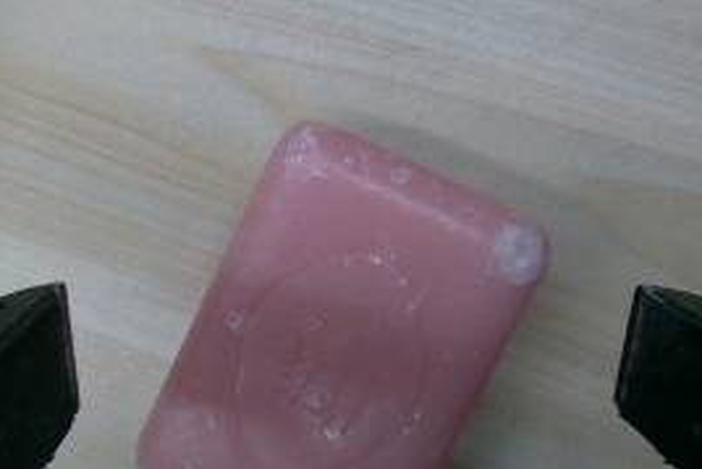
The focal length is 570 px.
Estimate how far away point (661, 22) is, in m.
0.11
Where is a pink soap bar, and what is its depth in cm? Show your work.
Location: (375, 284)
Endpoints: (207, 291), (465, 420)
Size in the image = sqrt((465 - 207)**2 + (420 - 291)**2) = 288 px
Real size ~ 4.9 cm
Depth = focal length * real size / size in the image = 570 * 4.9 / 288 = 9.7 cm
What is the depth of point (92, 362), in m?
0.14
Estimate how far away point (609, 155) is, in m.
0.12
